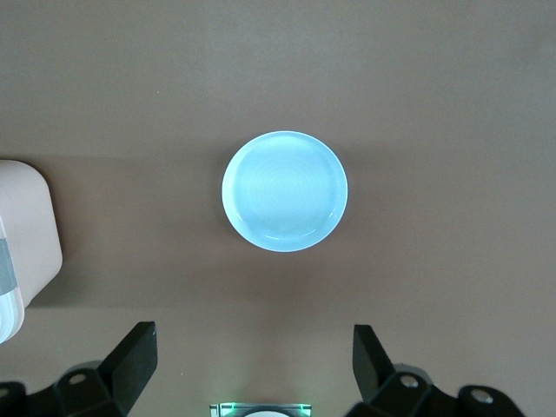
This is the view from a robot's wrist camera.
Input: how wide is the blue plate, more than 10 inches?
A) Yes B) No
Output: B
